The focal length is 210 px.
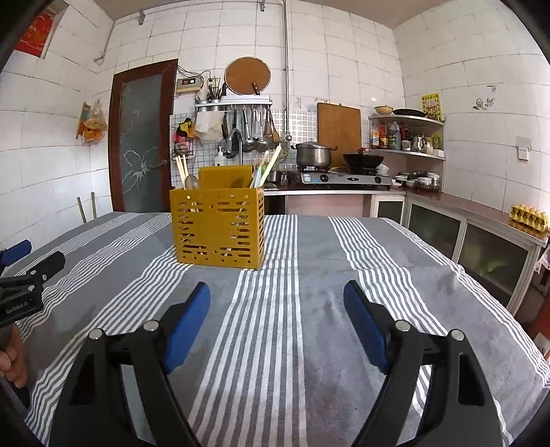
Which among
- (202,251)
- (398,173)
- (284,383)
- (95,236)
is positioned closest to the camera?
(284,383)

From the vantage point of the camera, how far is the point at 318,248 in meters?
0.409

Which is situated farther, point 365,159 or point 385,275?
point 365,159

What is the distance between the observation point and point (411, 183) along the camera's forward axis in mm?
1536

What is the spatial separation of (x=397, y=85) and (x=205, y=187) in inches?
94.52

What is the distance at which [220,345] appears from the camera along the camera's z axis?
0.603ft

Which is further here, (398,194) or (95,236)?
(398,194)

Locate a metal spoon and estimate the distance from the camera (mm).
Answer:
(191, 182), 373 mm

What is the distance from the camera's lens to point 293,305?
0.248 metres

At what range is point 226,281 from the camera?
0.979ft

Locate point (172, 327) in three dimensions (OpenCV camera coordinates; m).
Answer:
(-0.044, 0.043, 0.075)

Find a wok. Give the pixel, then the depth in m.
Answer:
(363,160), 1.343 m

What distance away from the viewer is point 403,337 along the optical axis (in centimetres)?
6.2

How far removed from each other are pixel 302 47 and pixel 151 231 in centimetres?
193.0

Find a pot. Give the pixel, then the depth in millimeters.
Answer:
[315,155], 1305 millimeters

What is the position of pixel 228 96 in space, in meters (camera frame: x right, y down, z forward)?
(-0.366, -1.007, 1.399)

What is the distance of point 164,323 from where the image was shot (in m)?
0.077

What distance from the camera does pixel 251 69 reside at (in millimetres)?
1371

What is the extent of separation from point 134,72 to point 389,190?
2.328 m

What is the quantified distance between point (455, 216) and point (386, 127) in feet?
3.712
